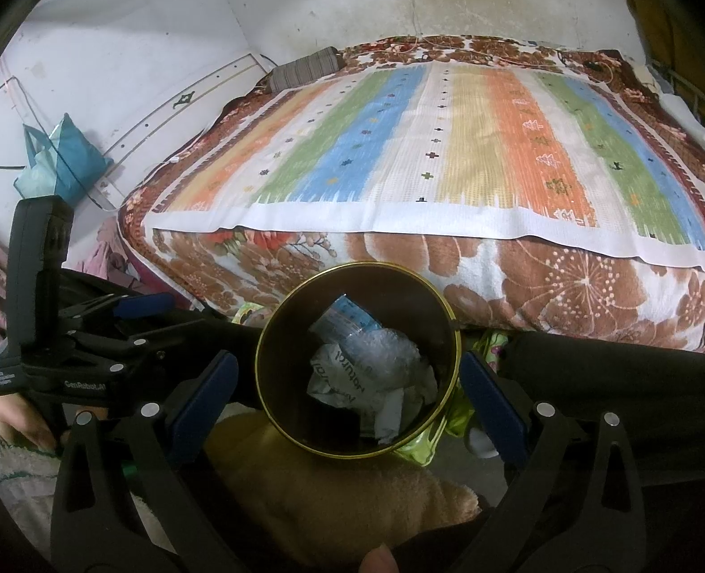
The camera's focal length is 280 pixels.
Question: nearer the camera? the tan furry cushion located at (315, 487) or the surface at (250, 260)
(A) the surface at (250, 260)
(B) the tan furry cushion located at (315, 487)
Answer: B

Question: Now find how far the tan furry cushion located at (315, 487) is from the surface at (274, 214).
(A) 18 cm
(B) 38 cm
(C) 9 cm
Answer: B

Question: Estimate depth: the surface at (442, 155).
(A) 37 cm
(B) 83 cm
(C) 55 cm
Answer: A

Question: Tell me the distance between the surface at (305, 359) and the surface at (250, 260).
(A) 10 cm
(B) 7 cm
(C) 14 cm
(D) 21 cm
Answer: D

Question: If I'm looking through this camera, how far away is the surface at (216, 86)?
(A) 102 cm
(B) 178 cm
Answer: A

